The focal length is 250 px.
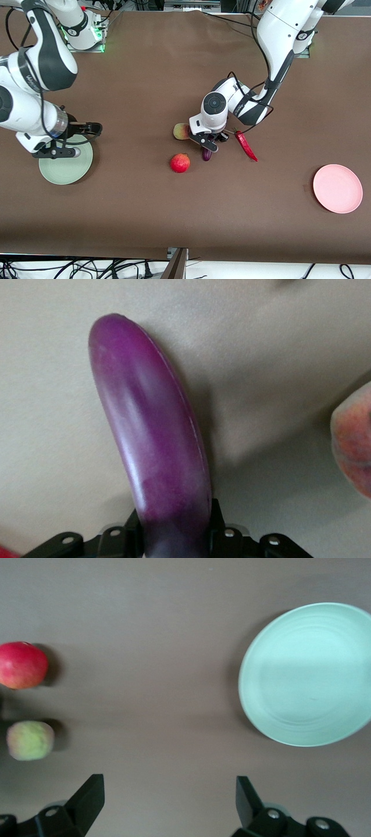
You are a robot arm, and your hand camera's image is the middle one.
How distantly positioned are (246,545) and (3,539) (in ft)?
0.55

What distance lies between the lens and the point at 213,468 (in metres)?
0.16

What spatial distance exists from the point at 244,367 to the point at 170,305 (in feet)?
0.18

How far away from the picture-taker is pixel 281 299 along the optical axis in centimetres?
13.5

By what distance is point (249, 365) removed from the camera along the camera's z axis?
0.14 m

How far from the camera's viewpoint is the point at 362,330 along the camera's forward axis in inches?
5.31

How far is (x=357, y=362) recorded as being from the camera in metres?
0.14

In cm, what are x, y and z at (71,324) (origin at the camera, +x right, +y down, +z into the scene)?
(-6.6, -5.4, 14.6)

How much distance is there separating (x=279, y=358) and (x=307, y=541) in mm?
118

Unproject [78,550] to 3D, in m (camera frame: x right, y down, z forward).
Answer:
(-0.045, 0.056, 0.109)

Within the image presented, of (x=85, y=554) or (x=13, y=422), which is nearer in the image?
(x=85, y=554)

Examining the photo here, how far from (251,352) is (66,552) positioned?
0.13m

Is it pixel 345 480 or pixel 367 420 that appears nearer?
pixel 367 420

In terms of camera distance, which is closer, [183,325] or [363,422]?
[363,422]

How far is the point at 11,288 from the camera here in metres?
0.14

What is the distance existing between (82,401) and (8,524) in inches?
3.99

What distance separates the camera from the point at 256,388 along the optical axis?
145mm

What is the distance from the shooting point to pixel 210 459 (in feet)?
0.51

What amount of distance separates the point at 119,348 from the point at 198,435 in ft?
0.16

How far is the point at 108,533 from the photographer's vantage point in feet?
0.39

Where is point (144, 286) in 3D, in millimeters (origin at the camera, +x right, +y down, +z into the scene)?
(-23, -73, 139)
